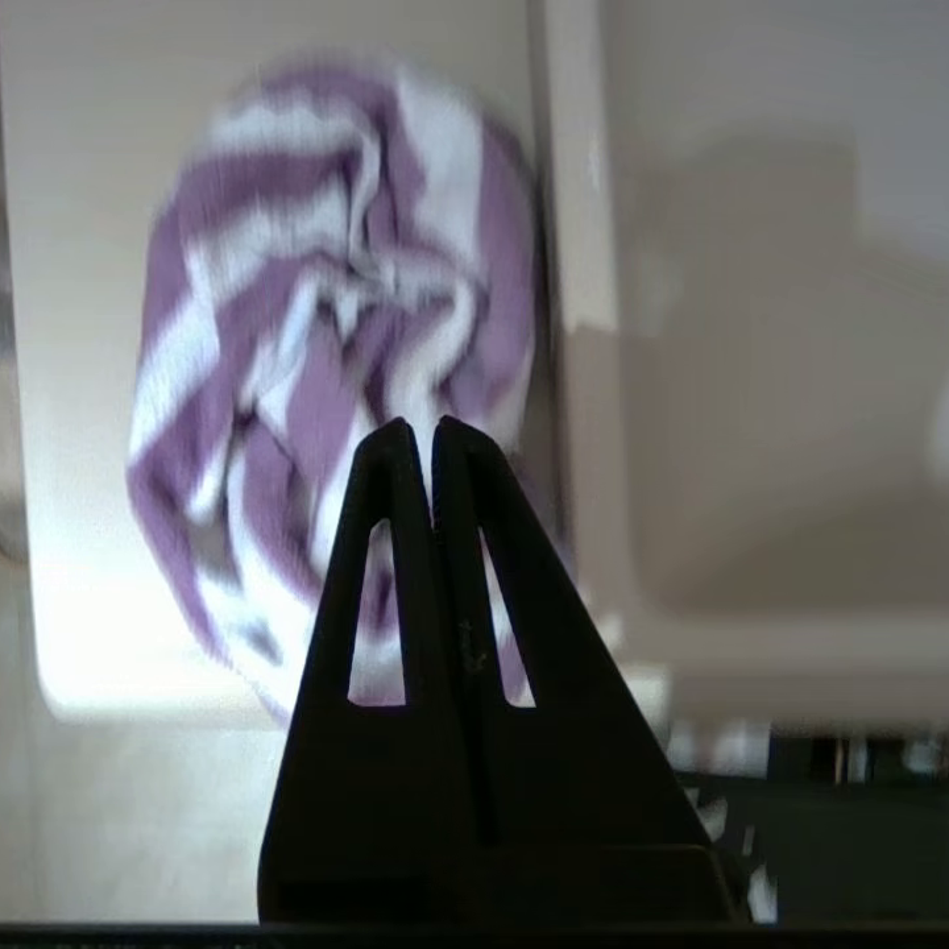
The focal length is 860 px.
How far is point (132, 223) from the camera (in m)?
0.353
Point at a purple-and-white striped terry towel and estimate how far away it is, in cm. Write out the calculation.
Position in the image: (338, 311)
Edge pixels: (139, 369), (522, 407)
Size in pixels = √((522 - 139)² + (407 - 369)²) = 385 px
Actual size ≈ 12.5 cm
Depth = focal length · actual size / size in pixels = 860 · 12.5 / 385 = 27.9 cm
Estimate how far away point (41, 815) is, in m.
1.314
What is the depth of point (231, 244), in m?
0.276
